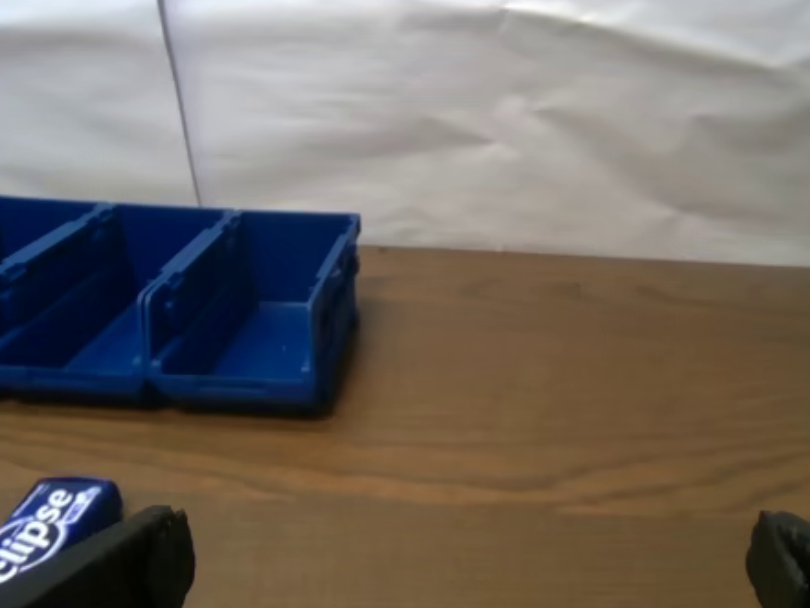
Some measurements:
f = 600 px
What forward advance puts the fingertips level with the blue candy pack near x=68, y=507? Reply in plain English.
Around 0.129 m to go.

Should the end effector go left or right so it's aligned with the blue candy pack near x=68, y=507? Reply in plain English.
Hmm, left.

Left or right: which way must the jaws travel to line up with the blue plastic three-compartment tray near x=236, y=340? Reply in plain English.
I'd say left.

How far to go forward till I'm level with the blue plastic three-compartment tray near x=236, y=340? Reply in plain English.
That'd be 0.315 m.

